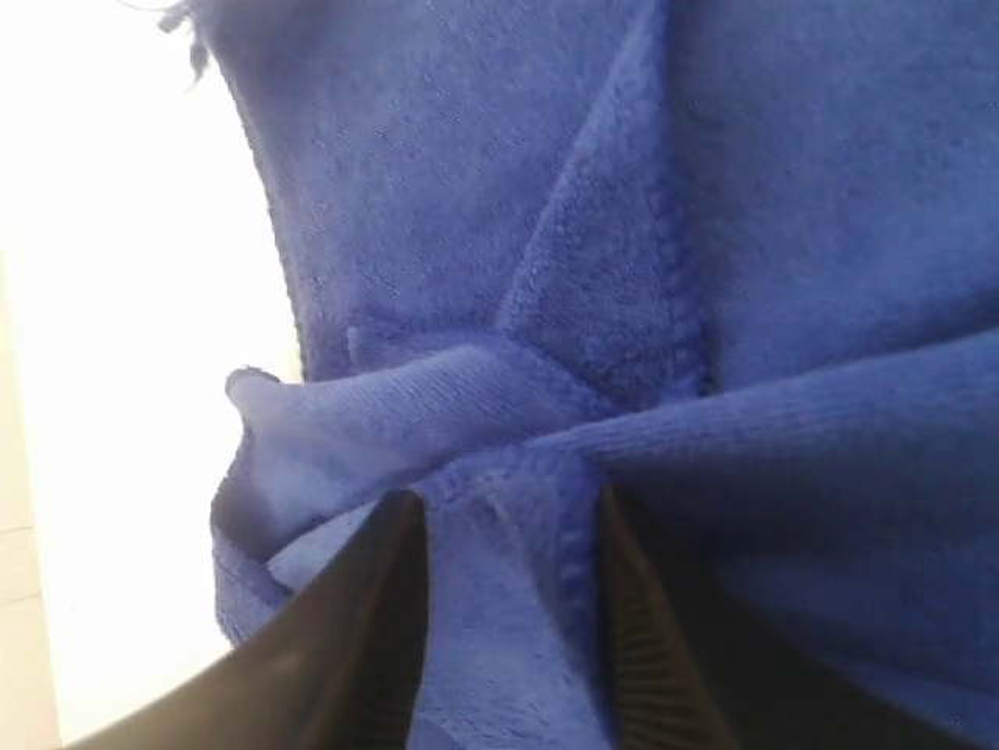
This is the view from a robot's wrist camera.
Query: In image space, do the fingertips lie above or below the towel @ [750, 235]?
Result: below
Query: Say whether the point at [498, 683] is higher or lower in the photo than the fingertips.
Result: lower
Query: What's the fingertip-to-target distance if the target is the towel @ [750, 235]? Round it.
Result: 6 cm
